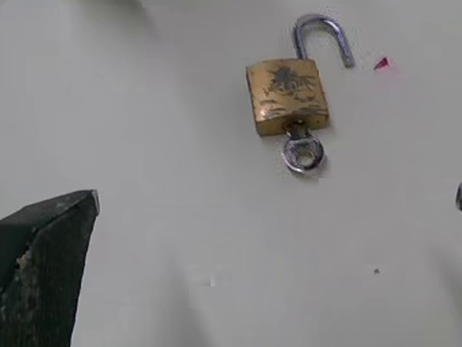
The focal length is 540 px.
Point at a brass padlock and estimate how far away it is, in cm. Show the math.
Position in the image: (288, 96)
Opposite edges: (247, 72), (325, 98)
Apparent size = sqrt((325 - 247)^2 + (98 - 72)^2) = 82 px
Actual size: about 2.7 cm
Depth = focal length * actual size / apparent size = 540 * 2.7 / 82 = 17.8 cm
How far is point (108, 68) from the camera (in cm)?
19.4
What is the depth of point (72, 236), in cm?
8.9
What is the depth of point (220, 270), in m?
0.153
